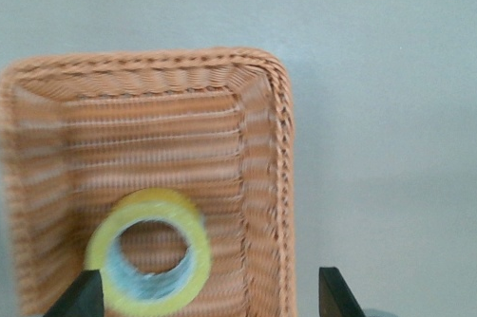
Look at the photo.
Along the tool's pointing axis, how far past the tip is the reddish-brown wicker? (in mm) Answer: 200 millimetres
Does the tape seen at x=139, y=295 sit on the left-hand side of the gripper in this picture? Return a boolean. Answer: true
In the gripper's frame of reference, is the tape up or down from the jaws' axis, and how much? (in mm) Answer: down: 106 millimetres
